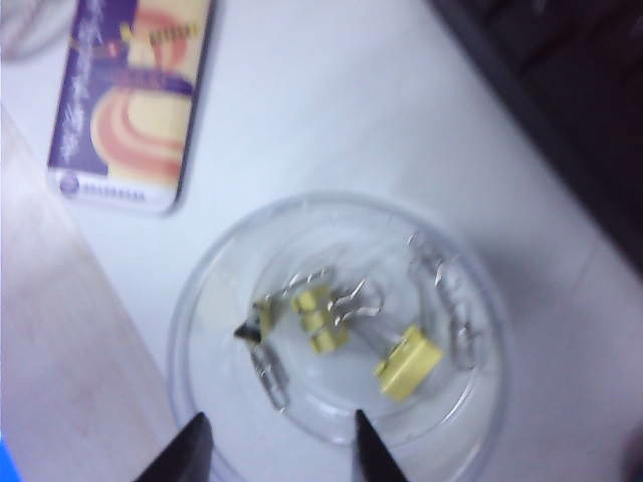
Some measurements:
How close are the fingertips to the open box at (213, 273), distance-wise? (in inches) Number only. -> 4.8
